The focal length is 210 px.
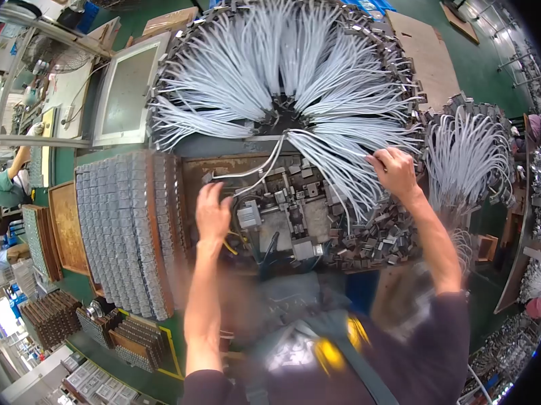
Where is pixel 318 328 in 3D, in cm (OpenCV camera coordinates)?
(8.8, 22.1, 31.1)

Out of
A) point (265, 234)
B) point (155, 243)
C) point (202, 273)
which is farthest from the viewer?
point (265, 234)

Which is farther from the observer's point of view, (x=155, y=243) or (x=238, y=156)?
(x=238, y=156)

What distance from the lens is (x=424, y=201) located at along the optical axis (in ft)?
1.165

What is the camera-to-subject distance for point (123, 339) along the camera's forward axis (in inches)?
52.02

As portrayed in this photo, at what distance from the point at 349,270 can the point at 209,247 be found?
0.474 m

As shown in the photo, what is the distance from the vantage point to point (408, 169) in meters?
0.348

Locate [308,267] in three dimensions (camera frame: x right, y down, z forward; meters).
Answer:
(0.126, 0.212, 0.649)

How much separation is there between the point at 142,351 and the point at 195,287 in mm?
1893

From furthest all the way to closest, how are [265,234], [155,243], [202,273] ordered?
1. [265,234]
2. [155,243]
3. [202,273]

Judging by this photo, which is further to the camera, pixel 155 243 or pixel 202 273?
pixel 155 243

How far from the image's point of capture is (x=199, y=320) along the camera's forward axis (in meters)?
0.350

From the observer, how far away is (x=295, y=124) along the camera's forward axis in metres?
0.676

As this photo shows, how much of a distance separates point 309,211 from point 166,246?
16.43 inches

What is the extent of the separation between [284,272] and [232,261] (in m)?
0.174

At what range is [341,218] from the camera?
574mm

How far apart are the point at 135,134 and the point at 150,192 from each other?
0.386m

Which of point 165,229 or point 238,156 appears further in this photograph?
point 238,156

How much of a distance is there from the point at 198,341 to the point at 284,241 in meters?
0.360

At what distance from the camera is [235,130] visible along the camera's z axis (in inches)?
22.23

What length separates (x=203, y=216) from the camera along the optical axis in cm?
43.8

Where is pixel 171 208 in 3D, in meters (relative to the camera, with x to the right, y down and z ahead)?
(-0.288, 0.017, 0.562)

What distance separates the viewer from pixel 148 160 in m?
0.472
